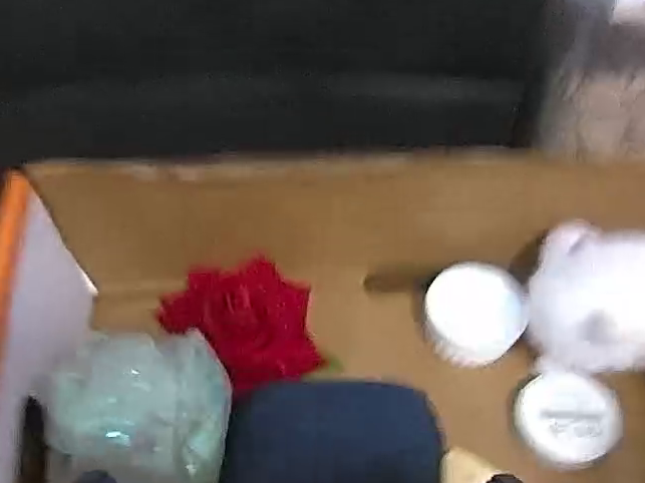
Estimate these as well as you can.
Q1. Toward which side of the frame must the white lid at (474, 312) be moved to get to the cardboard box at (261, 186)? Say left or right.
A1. Left.

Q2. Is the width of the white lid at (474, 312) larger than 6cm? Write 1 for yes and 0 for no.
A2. 0

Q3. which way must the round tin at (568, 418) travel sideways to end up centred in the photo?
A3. Left.

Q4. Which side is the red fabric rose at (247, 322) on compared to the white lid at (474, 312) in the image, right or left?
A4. Left.

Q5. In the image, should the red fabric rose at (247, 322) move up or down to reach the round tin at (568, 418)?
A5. Down.

